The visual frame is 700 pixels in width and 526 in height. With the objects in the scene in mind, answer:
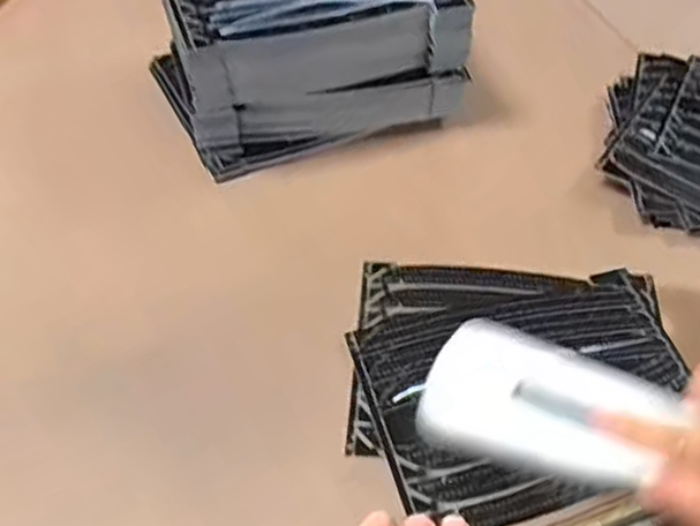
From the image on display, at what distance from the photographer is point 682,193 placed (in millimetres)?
450

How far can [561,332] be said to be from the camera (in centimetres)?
39.2

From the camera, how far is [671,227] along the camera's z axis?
0.440 metres

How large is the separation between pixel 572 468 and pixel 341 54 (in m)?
0.271

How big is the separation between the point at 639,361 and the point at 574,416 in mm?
76

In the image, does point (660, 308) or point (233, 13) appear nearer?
point (660, 308)

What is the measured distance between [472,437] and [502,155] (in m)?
0.225

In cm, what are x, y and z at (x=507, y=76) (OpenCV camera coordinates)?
(10.8, -12.6, 54.0)

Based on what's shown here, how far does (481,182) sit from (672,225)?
0.116 meters

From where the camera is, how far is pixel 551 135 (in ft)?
1.651

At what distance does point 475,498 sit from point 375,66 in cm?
26.5

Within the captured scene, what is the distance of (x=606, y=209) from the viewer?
45.3cm

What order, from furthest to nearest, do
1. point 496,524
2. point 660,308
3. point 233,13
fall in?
1. point 233,13
2. point 660,308
3. point 496,524

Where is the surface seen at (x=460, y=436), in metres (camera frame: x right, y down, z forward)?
(0.047, 0.073, 0.325)

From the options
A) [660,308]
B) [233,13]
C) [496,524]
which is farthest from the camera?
[233,13]

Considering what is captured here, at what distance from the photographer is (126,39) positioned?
588mm

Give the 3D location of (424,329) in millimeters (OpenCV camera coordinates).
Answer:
(38, 34, 396)

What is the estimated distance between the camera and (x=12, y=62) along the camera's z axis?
57.3 cm

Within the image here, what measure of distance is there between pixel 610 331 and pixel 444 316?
0.086 m

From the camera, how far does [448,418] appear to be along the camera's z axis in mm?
328

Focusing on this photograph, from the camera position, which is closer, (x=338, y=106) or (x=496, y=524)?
(x=496, y=524)

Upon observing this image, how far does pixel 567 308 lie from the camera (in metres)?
0.403
